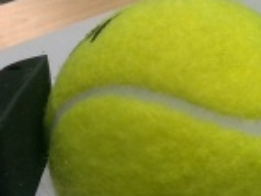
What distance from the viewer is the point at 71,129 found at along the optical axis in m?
0.09

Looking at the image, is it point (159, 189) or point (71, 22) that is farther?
point (71, 22)

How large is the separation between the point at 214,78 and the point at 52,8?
406 millimetres

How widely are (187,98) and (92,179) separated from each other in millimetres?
28

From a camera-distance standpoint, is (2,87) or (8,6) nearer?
(2,87)

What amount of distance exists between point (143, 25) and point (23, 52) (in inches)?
11.92

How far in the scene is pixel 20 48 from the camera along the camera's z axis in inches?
14.69

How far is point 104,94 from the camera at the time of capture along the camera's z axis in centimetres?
8.3

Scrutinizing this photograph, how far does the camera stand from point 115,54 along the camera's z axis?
0.09m

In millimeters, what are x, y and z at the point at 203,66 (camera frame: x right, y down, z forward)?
(15, -6, 79)

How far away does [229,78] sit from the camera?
0.08m

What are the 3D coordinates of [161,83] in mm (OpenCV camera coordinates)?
(6, -3, 78)

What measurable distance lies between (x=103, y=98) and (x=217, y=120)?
0.03 meters

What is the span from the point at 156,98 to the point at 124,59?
1.2cm

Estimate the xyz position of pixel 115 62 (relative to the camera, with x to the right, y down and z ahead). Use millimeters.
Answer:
(-3, -8, 84)

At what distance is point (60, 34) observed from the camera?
0.39m

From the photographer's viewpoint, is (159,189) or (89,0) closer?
(159,189)

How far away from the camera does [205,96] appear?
7.6 cm

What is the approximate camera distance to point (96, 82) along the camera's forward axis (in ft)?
0.28

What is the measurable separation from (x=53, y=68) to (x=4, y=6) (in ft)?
0.48

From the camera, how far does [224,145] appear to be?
0.244 ft
